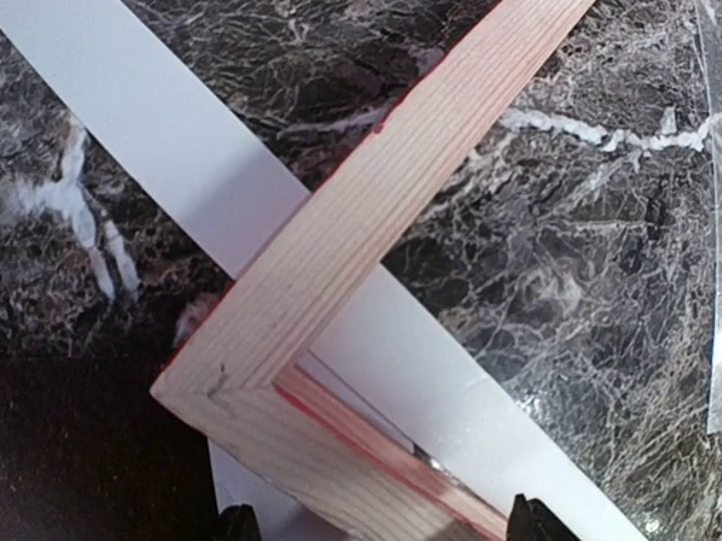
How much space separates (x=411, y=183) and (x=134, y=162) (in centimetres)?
5.8

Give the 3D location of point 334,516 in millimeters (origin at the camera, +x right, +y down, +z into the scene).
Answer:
(-5, 47, 86)

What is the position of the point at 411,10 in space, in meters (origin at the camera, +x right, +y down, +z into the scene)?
(0.012, -0.066, 0.111)

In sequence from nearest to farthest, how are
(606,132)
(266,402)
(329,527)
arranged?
(266,402) < (329,527) < (606,132)

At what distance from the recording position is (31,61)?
86 millimetres

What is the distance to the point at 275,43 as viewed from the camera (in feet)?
0.335

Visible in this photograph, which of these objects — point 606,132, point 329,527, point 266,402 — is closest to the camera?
point 266,402

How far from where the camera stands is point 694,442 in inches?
5.75

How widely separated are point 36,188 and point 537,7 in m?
0.121

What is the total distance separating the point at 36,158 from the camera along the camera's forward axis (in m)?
0.088

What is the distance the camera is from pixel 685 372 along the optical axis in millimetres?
142

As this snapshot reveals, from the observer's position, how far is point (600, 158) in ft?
0.422

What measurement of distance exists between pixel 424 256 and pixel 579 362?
0.057m

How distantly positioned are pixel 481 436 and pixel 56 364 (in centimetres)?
10.2

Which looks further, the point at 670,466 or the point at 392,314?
the point at 670,466

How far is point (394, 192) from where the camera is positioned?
0.293 feet

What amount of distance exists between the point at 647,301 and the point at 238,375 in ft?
0.406

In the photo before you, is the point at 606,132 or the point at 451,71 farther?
the point at 606,132

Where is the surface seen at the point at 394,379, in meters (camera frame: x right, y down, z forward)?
(0.008, 0.025, 0.111)

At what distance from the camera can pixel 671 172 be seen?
138 mm

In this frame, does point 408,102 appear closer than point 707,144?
Yes

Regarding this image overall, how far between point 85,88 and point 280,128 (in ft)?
0.150

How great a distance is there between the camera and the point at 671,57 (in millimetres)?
140
